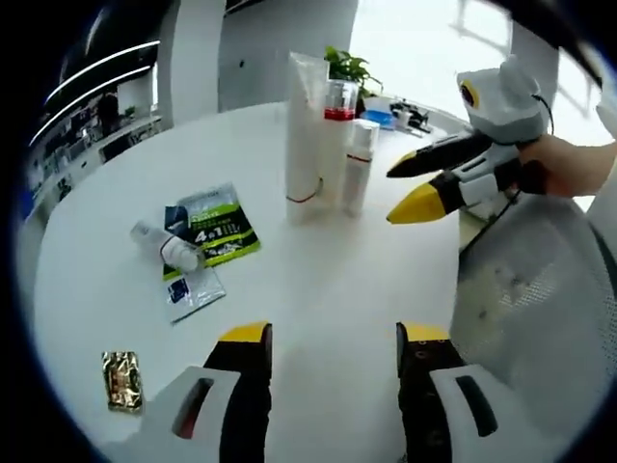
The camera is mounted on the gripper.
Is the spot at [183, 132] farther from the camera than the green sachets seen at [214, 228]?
Yes

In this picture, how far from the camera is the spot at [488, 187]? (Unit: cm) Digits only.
12.5

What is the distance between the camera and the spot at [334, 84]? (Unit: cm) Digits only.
17.7

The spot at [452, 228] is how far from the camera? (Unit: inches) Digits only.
11.2

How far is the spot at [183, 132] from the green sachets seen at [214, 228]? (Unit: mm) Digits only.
674

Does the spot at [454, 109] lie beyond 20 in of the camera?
Yes

